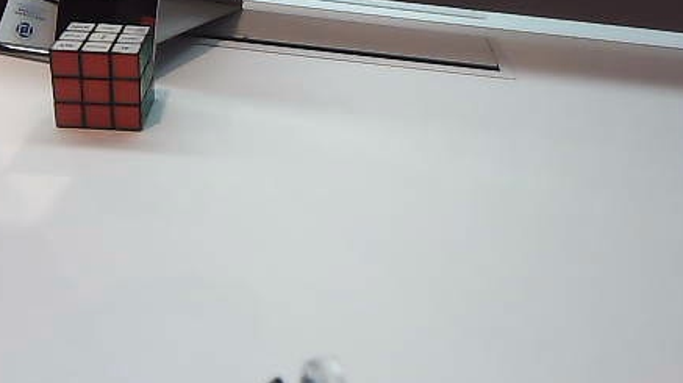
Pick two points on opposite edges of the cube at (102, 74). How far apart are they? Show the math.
Actual size ≈ 7.6 cm
Edge pixels: (102, 24), (102, 128)
Apparent size = 128 - 24 = 104 px
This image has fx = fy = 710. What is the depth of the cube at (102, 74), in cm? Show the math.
Distance = focal length * actual size / apparent size = 710 * 7.6 / 104 = 51.9 cm
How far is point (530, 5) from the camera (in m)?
0.804
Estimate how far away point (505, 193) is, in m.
0.485
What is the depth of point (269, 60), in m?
0.652
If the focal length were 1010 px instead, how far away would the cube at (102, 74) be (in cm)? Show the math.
Distance = focal length * actual size / apparent size = 1010 * 7.6 / 104 = 73.8 cm
